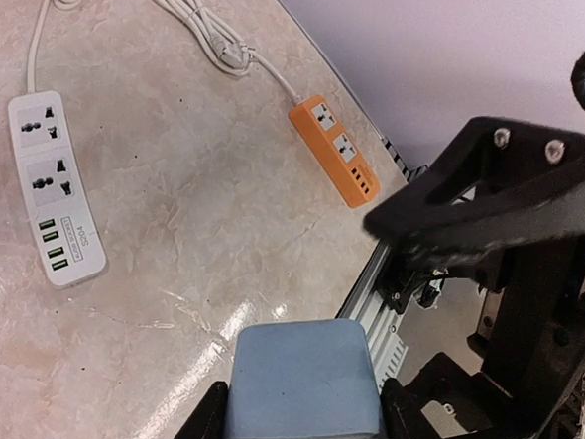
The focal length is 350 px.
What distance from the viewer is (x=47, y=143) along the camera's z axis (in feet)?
0.740

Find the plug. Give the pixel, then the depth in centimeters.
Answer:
(235, 56), 36.7 centimeters

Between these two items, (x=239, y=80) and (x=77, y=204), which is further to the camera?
(x=239, y=80)

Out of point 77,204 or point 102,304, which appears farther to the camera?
point 102,304

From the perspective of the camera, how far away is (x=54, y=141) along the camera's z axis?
0.230m

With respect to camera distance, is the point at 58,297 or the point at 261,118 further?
the point at 261,118

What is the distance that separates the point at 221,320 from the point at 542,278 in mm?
276

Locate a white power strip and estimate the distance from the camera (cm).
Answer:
(53, 192), 22.2 cm

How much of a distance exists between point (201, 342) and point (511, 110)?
57.6cm

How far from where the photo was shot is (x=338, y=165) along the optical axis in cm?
44.9

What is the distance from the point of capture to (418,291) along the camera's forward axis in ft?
1.736

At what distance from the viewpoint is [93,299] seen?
250 mm

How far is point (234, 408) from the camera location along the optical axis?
7.8 centimetres

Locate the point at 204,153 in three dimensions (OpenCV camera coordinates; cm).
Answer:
(-9.2, -6.9, 35.4)

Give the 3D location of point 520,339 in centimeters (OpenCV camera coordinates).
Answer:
(9.3, 4.9, 11.7)

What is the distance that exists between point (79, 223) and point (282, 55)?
370mm

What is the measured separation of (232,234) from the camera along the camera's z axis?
35.1 centimetres

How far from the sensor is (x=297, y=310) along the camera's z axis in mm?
377

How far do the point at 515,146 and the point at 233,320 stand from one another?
11.42 inches
